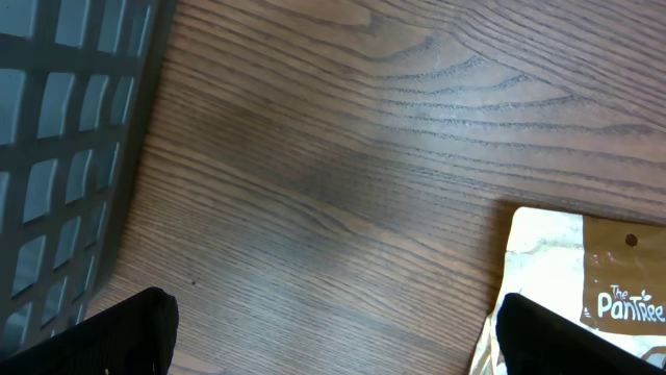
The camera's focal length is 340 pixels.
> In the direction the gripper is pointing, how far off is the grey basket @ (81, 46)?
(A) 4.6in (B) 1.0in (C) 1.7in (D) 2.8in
D
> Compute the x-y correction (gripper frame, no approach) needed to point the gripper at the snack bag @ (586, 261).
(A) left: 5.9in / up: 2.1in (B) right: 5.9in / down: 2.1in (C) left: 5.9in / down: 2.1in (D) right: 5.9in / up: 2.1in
B
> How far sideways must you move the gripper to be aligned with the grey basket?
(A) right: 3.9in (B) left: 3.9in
B
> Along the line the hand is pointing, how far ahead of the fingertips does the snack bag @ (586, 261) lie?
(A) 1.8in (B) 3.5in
B
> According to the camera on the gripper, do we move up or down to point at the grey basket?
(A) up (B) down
A
